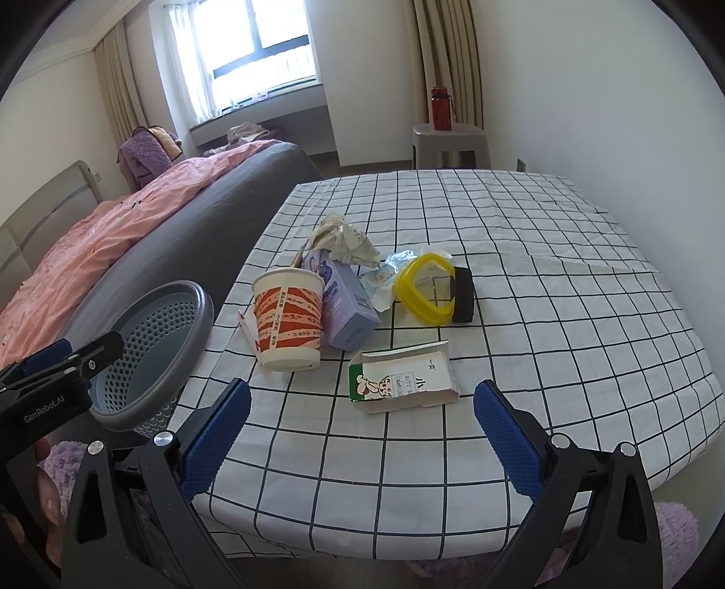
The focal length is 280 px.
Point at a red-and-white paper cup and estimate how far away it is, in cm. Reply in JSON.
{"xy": [288, 295], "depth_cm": 23.5}
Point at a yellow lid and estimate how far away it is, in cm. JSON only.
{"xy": [439, 311], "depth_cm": 26.2}
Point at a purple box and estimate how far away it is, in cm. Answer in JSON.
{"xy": [351, 317], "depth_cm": 24.3}
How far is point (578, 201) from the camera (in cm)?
42.9
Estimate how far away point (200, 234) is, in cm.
61.0
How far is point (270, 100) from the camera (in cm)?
177.2
